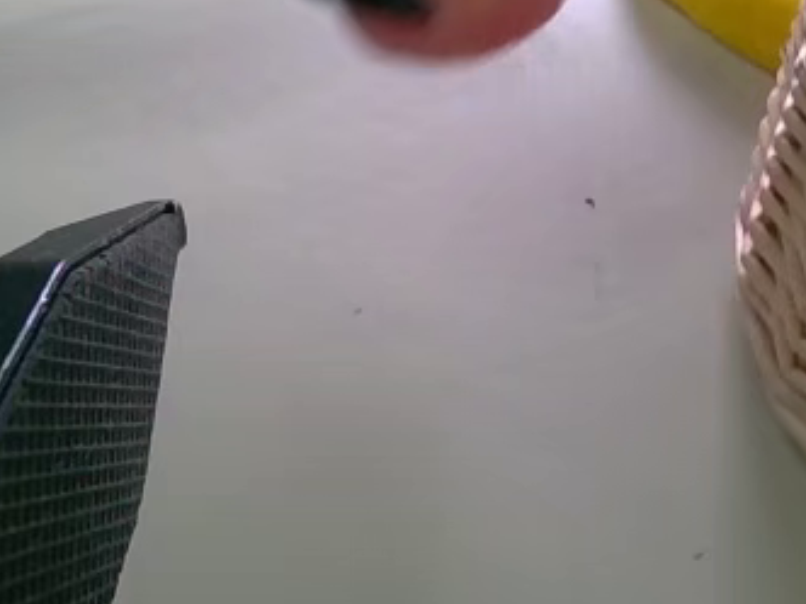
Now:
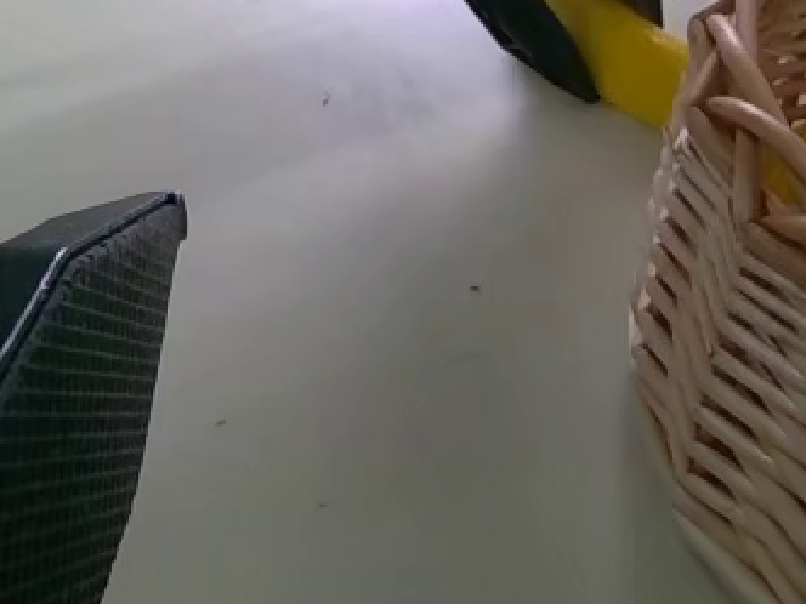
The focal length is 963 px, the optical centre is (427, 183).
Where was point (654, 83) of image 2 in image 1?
[767, 11]
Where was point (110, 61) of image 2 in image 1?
out of view
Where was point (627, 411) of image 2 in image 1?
[733, 314]
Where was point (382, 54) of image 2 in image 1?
out of view
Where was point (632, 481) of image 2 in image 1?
[737, 376]
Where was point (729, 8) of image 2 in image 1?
out of view
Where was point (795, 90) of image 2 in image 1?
out of view
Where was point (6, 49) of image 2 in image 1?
out of view
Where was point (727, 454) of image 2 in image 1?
out of view
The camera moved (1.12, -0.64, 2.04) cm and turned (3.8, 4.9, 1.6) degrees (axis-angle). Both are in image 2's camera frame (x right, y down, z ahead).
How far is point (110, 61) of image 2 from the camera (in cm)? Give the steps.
In image 1: out of view, so can't triangulate
Estimated depth ≈ 36.7 cm
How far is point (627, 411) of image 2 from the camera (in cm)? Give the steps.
In image 1: (733, 314)
Lens distortion: small
Without the rotation = (733, 314) rotated by (-3.8, -4.9, -1.6) degrees = (652, 369)
Shift in y = 369 - 411 = -42 px
Pixels from centre = 369 - 183 = 186 px
Depth = (focal length × move down - pixels from centre × move ahead) / shift = (963 × (-0.64) - 186 × 2.04) / (-42) = (-616.32 - 379.44) / (-42) = -995.76 / (-42) = 23.7 cm
